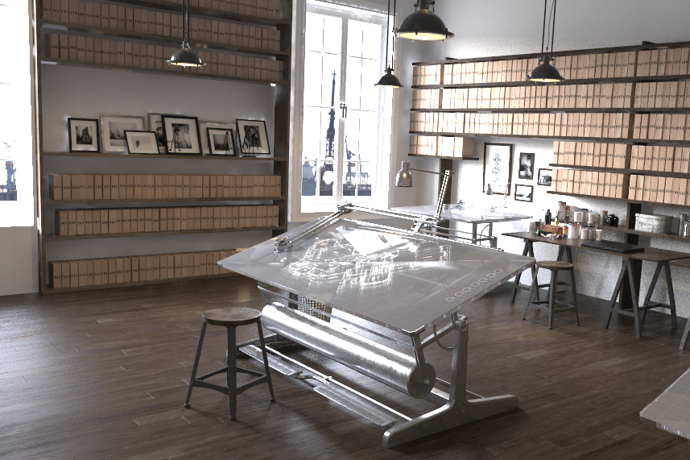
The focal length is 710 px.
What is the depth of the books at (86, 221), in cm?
664.7
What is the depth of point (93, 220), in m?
6.657
